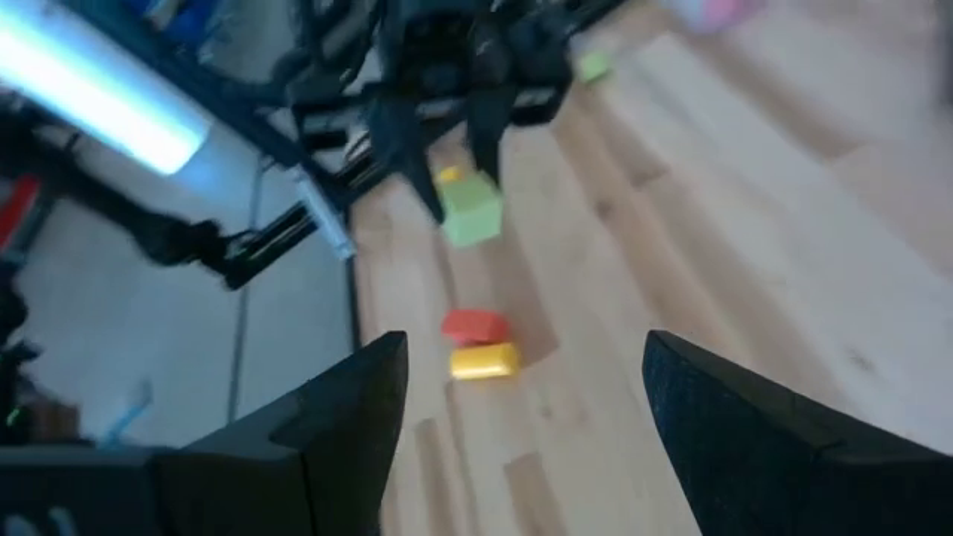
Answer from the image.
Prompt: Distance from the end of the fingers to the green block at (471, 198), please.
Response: 18.9 cm

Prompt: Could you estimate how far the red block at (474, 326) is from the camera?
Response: 48.0 cm

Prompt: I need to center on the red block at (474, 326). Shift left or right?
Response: left

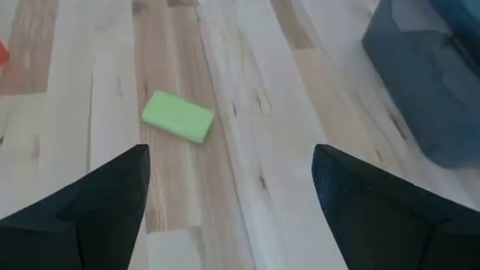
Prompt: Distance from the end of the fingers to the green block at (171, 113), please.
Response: 19.1 cm

